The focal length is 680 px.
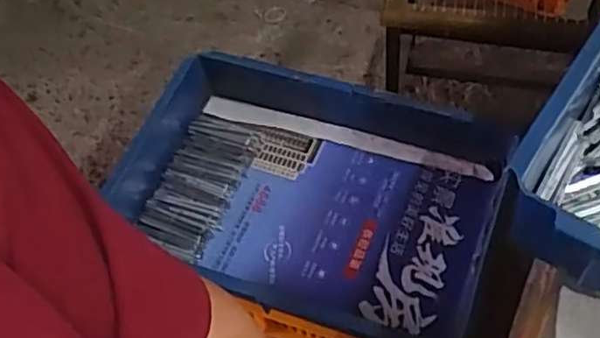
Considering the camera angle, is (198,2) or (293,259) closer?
(293,259)

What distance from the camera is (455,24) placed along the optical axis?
2.867ft

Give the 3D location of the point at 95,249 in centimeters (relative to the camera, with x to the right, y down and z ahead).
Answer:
(-8.2, 3.2, 27.5)

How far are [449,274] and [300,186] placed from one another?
0.203 m

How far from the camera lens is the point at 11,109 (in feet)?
0.833

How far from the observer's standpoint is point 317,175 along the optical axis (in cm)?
80.9

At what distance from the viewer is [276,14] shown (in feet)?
4.111

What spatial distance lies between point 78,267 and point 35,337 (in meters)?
0.033

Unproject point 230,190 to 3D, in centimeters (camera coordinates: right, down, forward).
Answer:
(-8.1, 2.5, 79.5)

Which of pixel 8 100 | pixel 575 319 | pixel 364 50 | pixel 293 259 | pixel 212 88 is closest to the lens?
pixel 8 100

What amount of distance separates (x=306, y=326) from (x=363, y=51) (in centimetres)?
60.8

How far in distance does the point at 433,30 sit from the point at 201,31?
0.523 metres

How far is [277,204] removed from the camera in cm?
79.9

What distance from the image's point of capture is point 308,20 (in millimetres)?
1285

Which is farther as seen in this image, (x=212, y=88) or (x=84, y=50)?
(x=84, y=50)

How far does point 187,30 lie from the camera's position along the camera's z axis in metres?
1.278

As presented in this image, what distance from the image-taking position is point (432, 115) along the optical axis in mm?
768

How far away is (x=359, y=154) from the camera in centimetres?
81.7

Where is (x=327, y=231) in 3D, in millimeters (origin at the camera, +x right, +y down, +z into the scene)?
(31, 71, 771)

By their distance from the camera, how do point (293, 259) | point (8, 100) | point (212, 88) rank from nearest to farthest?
point (8, 100) → point (293, 259) → point (212, 88)

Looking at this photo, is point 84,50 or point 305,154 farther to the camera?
point 84,50

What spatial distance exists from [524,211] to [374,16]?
2.815 ft

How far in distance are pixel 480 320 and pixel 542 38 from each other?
40.1cm
